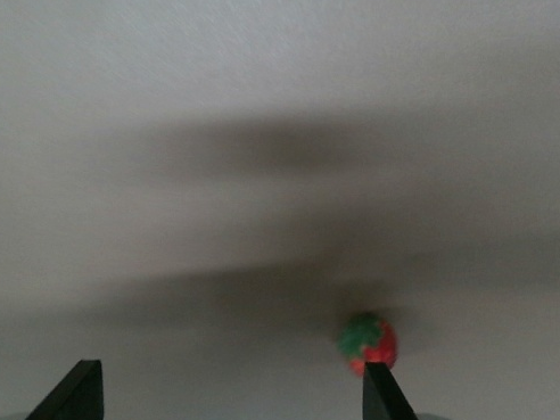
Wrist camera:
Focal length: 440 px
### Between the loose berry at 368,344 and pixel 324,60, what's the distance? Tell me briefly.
distance from the loose berry at 368,344 to pixel 324,60 is roughly 15 centimeters

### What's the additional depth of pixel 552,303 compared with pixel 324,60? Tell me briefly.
The camera's distance to pixel 552,303 is greater than its distance to pixel 324,60 by 4 centimeters.

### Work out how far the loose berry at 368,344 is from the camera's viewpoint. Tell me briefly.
The distance between the lens and the loose berry at 368,344 is 23 centimeters.

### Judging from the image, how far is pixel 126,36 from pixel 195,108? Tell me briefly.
The distance of pixel 126,36 from pixel 195,108 is about 5 centimeters.

